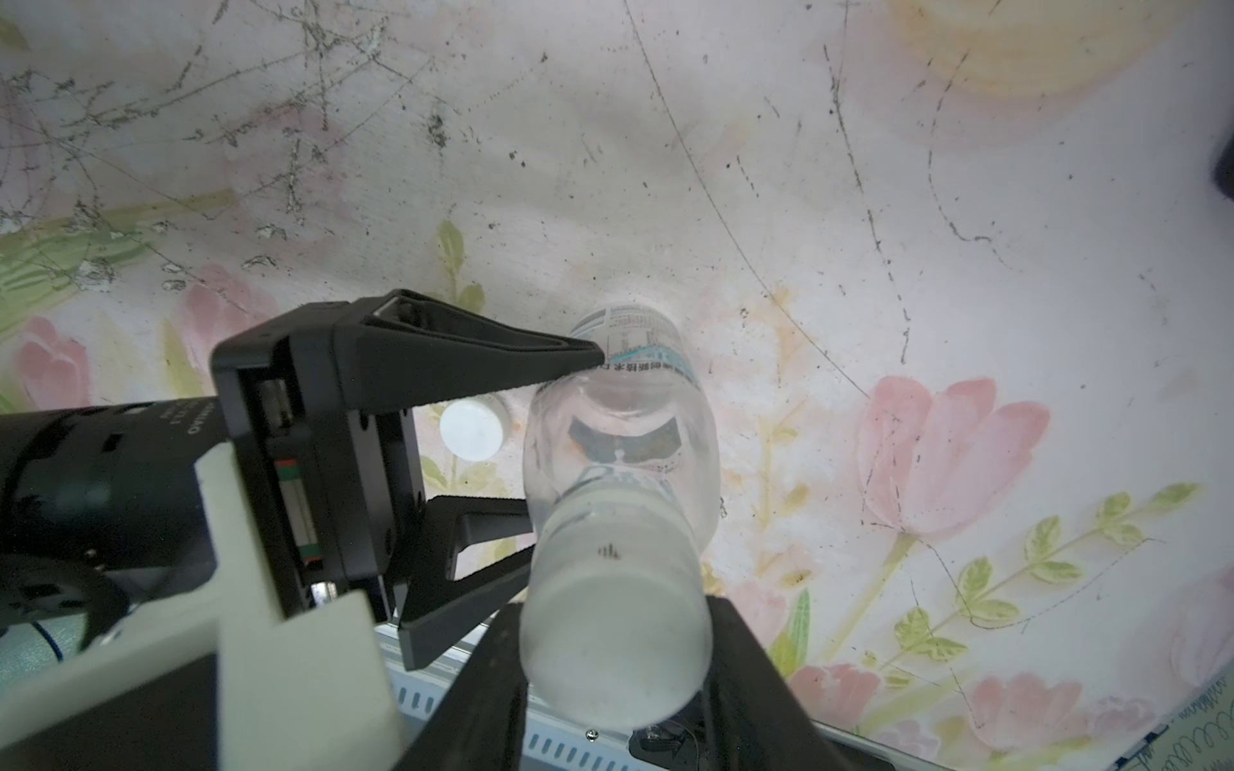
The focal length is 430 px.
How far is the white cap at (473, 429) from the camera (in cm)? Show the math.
Physical size ≈ 4.2 cm
Endpoints: (442, 436), (509, 422)
Apparent size = √((509 − 442)² + (436 − 422)²) = 68 px
Distance from the camera = focal length × physical size / apparent size = 430 × 4.2 / 68 = 26.6 cm
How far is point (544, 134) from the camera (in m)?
0.215
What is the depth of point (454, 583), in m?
0.149
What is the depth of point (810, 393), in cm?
24.8
